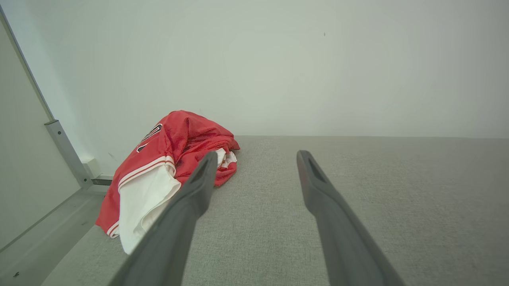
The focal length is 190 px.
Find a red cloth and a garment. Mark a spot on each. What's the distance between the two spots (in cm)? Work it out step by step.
Red cloth: pixel (184, 136), depth ≈ 32.8 cm
Garment: pixel (158, 167), depth ≈ 30.3 cm
Offset across the image ≈ 6.1 cm
Depth offset = 32.8 − 30.3 = 2.5 cm
Total distance = √(offset across the image² + depth offset²) = √(6.1² + 2.5²) = 6.6 cm
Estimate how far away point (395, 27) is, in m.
0.514
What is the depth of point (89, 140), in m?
0.841
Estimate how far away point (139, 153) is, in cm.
32.9
